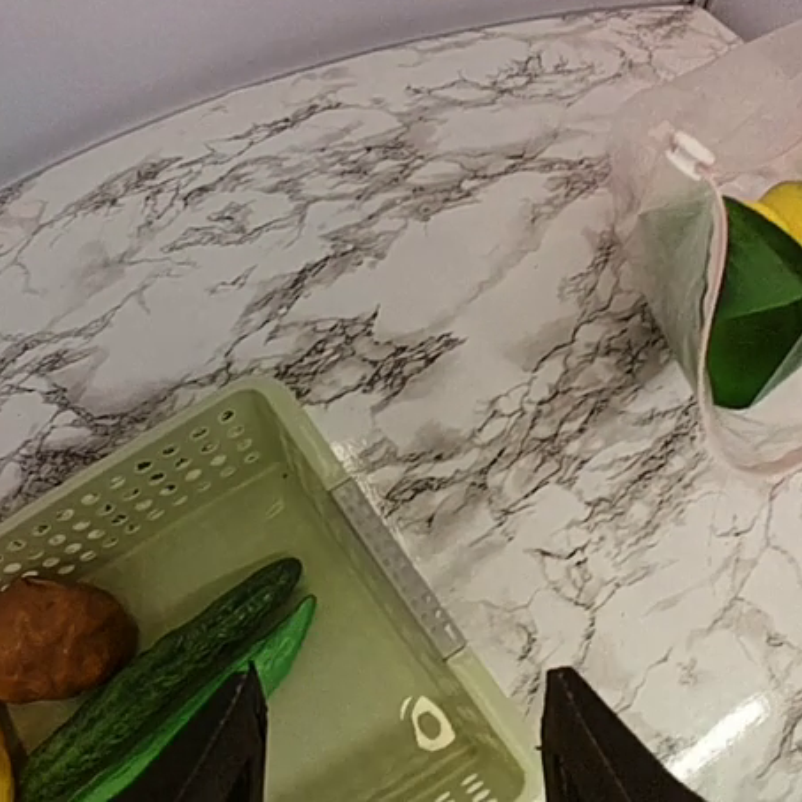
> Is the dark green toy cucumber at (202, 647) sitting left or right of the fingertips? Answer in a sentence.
In the photo, the dark green toy cucumber at (202, 647) is found to the left of the gripper.
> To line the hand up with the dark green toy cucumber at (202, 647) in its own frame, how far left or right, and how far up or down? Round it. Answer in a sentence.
To center the dark green toy cucumber at (202, 647) on the tool axis, the gripper moves 0.09m left and 0.13m down.
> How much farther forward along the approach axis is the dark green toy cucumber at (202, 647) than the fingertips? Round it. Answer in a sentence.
In the gripper's forward direction, the gap from the tips to the dark green toy cucumber at (202, 647) measures 0.12m.
